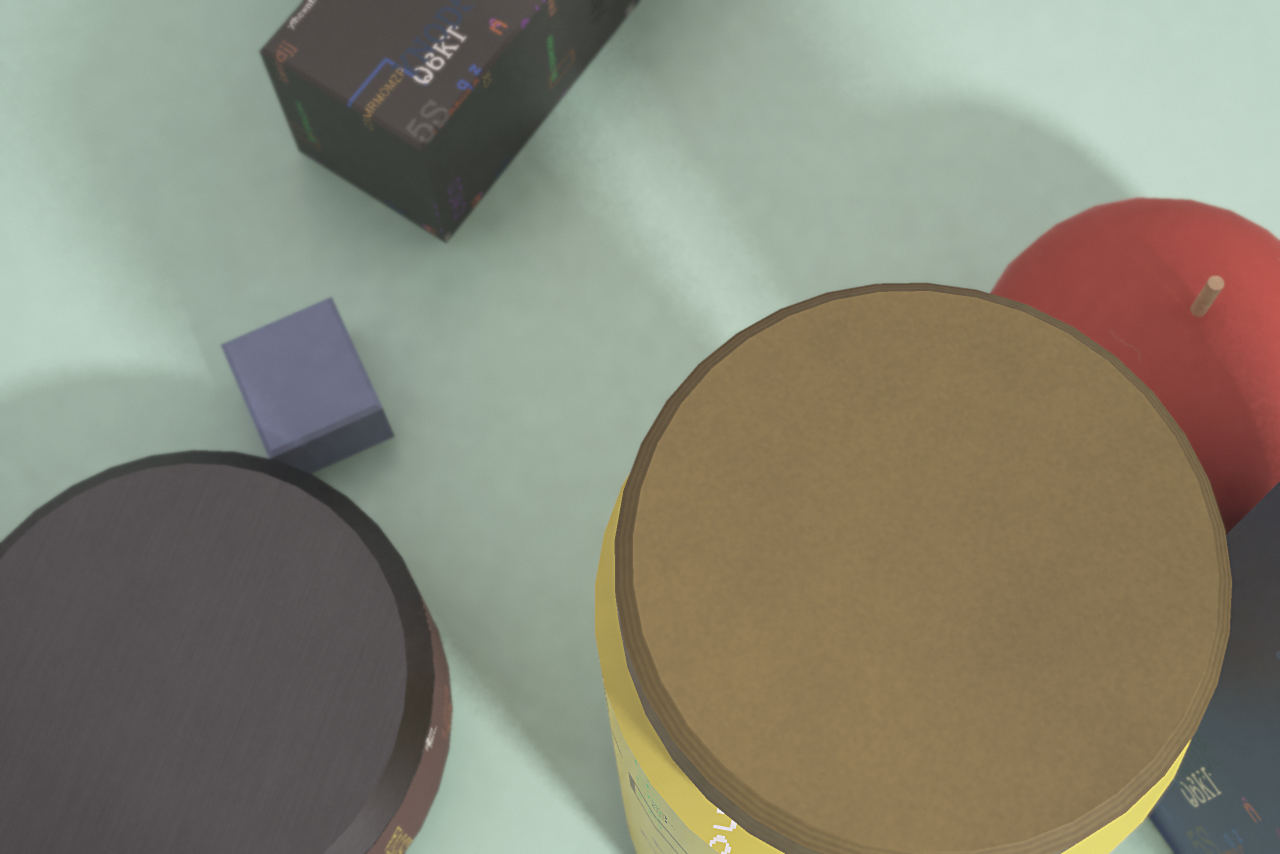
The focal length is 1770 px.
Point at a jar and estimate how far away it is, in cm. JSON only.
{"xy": [908, 588], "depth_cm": 18.5}
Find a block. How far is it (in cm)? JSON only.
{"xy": [307, 389], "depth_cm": 33.1}
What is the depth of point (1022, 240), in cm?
35.8
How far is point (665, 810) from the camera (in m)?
0.205
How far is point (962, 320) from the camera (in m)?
0.196
